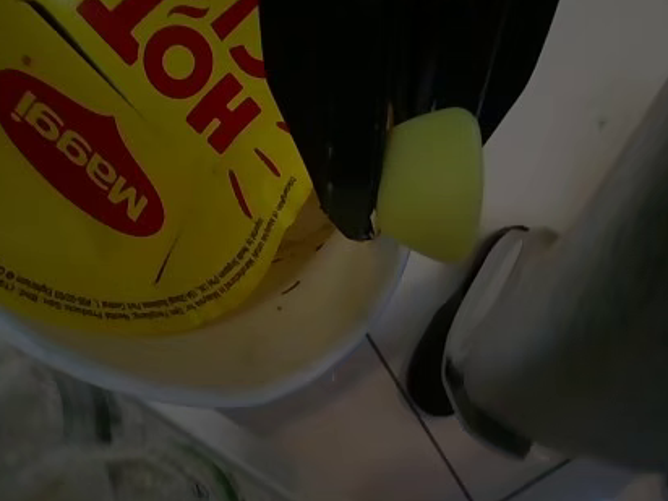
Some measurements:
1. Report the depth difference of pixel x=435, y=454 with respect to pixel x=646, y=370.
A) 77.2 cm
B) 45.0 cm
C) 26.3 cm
B
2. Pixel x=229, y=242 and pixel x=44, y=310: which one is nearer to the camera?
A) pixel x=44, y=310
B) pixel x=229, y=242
A
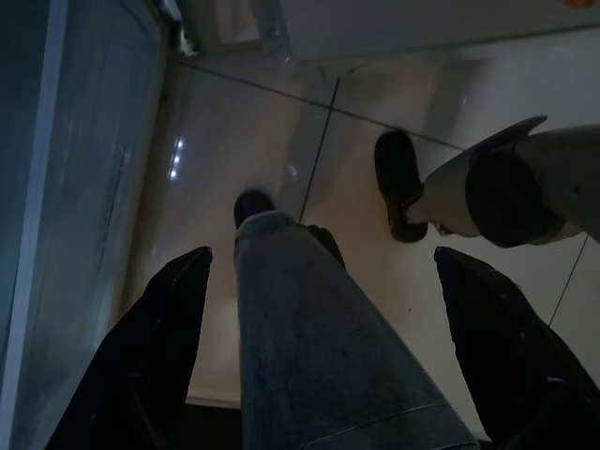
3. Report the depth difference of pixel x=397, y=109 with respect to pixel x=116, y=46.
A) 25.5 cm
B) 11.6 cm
A
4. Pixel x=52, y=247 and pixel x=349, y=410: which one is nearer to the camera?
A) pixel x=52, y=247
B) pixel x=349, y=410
B
